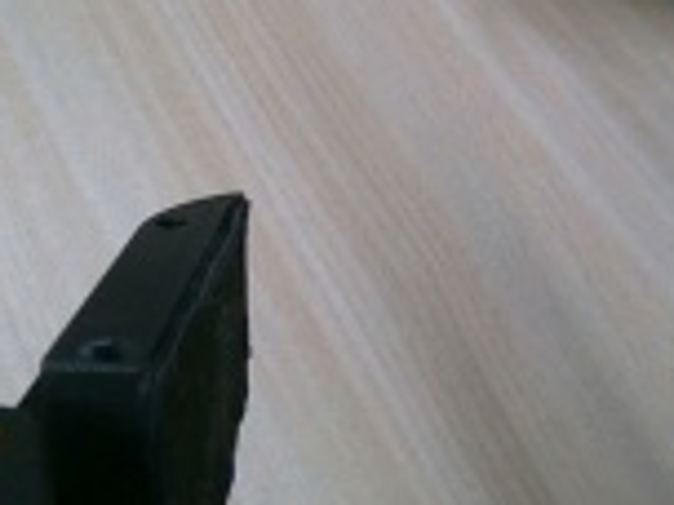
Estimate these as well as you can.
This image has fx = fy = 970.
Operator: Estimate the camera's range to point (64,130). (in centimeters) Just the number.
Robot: 19.9
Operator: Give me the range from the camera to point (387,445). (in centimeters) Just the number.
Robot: 17.3
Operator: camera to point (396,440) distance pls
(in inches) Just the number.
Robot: 6.8
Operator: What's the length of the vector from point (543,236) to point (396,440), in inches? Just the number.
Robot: 1.8
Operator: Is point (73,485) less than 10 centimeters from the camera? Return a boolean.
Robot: True
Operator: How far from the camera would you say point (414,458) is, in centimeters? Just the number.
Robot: 17.2
